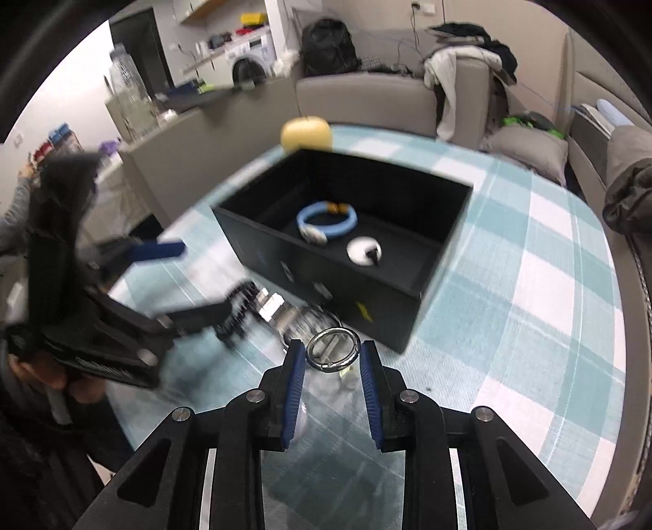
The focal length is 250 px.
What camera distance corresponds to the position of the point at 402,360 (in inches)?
6.34

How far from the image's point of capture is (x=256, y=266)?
210 mm

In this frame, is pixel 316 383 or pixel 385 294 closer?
pixel 385 294

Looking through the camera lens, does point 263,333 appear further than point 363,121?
No

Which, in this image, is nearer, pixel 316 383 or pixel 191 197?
pixel 316 383

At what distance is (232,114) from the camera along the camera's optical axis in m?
0.348

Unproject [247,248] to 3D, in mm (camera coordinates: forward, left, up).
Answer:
(192, 69, 28)

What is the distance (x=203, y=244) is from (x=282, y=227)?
10.2cm

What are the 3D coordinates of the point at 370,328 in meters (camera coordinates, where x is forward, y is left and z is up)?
(0.161, -0.024, -0.030)

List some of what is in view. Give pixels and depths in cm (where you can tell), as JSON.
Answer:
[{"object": "checked desk", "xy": [529, 326], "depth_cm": 15.7}, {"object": "blue bangle", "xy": [327, 220]}, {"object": "silver ring", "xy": [332, 351]}, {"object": "black box", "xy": [338, 281], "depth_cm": 14.1}]

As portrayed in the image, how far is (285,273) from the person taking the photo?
0.181 m

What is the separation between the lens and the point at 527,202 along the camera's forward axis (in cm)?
25.0

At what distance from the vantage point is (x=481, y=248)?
211mm

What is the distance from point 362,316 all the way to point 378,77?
1.424 meters

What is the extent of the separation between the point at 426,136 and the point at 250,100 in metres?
1.052

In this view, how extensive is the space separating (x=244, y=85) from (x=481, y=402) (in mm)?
544

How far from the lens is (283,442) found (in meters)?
0.065

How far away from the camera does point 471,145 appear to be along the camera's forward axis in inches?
38.89
